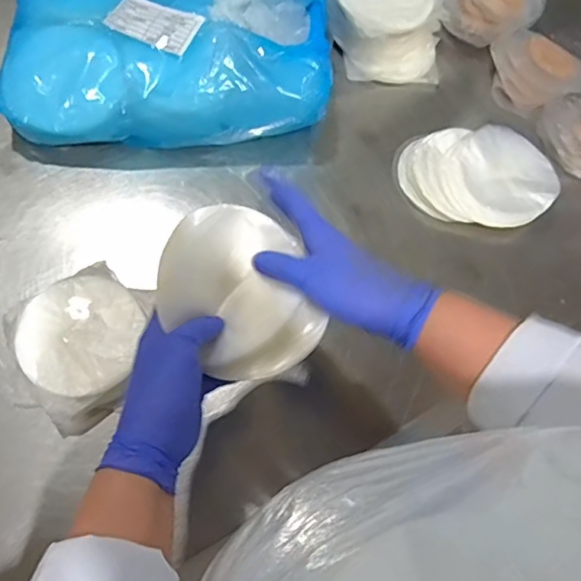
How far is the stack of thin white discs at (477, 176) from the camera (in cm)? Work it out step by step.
Edges: (396, 163), (560, 186)
True span ≈ 20.1 cm
Span in pixels = √((560 − 396)² + (186 − 163)²) = 166 px
Focal length ≈ 570 px
Distance = focal length × true span / span in pixels = 570 × 20.1 / 166 = 69.0 cm
